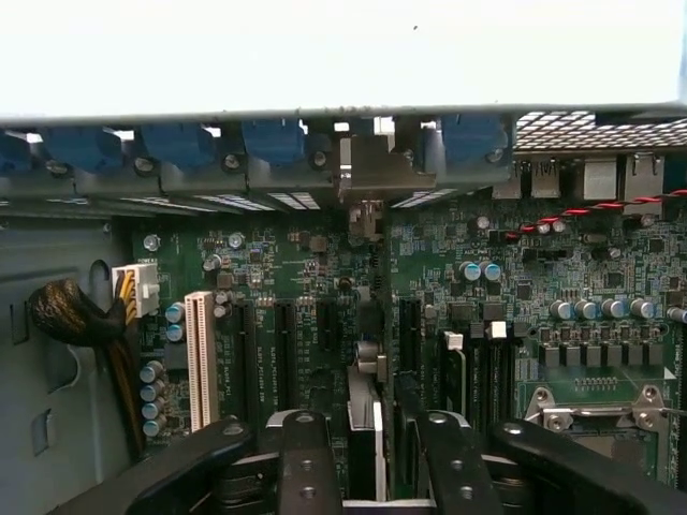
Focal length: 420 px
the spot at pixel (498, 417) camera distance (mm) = 211
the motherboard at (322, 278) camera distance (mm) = 209
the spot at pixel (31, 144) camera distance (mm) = 94
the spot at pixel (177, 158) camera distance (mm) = 89
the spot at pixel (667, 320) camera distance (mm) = 212
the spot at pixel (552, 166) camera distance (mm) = 191
